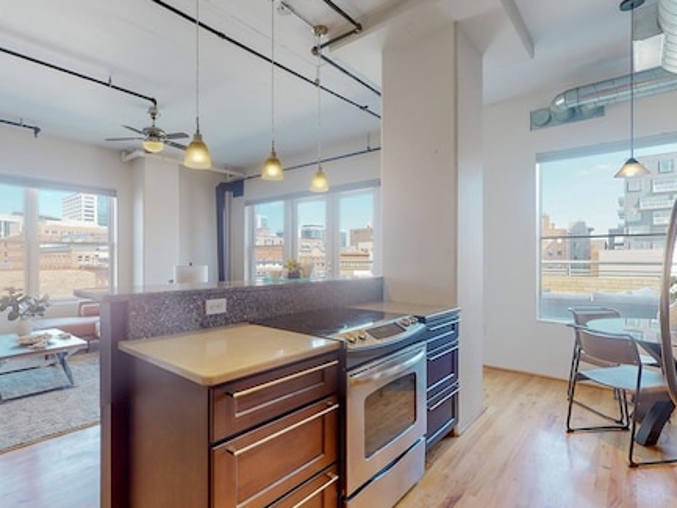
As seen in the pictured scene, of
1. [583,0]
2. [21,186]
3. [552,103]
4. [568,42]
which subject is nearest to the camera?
[583,0]

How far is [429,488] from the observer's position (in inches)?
82.4

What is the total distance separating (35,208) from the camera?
5088 mm

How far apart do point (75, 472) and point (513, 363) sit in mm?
4111

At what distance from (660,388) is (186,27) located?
4148 millimetres

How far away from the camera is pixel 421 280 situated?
111 inches

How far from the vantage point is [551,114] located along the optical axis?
401 centimetres

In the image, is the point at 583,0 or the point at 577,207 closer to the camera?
the point at 583,0

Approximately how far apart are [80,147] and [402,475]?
6261 millimetres

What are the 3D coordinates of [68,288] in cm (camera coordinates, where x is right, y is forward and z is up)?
(-426, 546, -55)

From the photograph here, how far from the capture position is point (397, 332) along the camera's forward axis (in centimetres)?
193

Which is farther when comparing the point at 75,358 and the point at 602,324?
the point at 75,358

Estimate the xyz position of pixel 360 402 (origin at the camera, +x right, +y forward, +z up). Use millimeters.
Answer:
(88, 1657, -664)

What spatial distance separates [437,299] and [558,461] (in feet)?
3.96

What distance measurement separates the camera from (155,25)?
2818 mm

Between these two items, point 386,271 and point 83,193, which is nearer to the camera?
point 386,271

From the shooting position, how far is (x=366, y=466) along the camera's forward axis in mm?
1707

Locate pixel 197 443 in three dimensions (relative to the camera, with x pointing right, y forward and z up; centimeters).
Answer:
(-47, 117, -62)

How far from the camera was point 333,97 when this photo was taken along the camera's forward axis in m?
4.29

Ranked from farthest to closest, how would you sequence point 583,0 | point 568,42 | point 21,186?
point 21,186
point 568,42
point 583,0

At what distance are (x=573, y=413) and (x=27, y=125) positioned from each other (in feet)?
22.7

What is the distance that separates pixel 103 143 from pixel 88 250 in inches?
68.4

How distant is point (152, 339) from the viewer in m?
1.54
